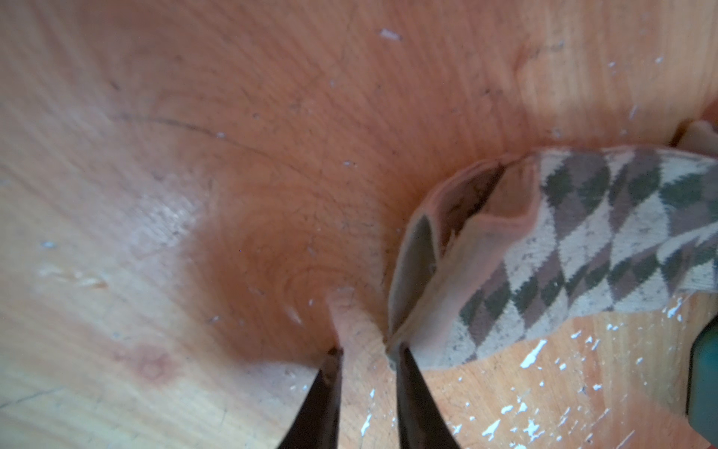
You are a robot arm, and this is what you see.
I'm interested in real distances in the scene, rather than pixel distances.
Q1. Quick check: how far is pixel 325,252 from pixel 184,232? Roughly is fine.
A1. 4cm.

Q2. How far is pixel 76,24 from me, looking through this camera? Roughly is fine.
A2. 5cm.

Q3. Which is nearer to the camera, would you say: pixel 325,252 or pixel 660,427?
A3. Pixel 325,252.

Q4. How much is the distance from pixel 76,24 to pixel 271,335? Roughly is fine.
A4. 8cm.

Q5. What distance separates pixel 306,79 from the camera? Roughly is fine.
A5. 6cm.

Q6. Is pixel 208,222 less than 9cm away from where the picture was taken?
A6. Yes.

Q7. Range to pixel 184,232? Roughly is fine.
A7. 6cm.

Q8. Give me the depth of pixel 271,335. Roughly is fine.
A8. 8cm.

